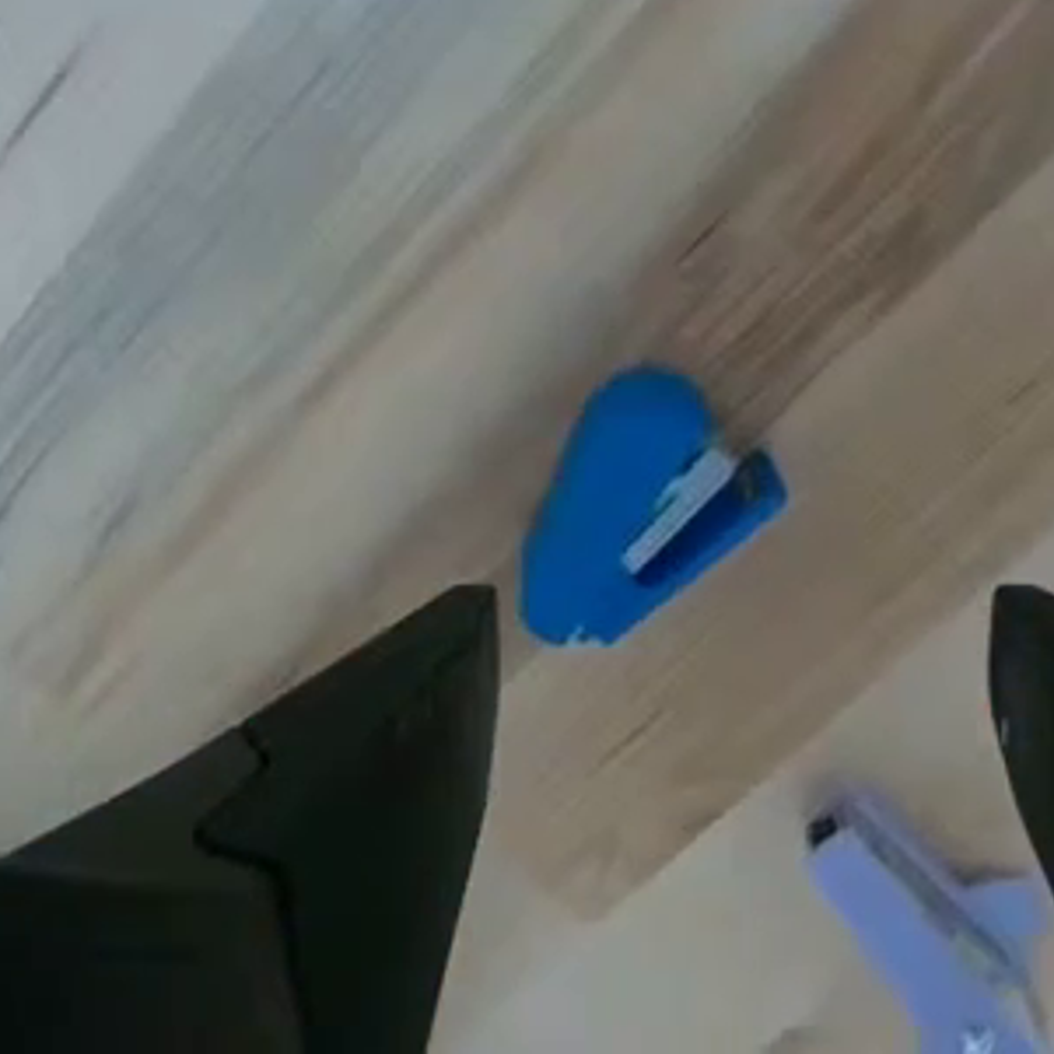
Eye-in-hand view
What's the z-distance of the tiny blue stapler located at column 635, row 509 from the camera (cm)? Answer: 15.3 centimeters
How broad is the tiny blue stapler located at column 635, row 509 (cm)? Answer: 2.5 centimeters
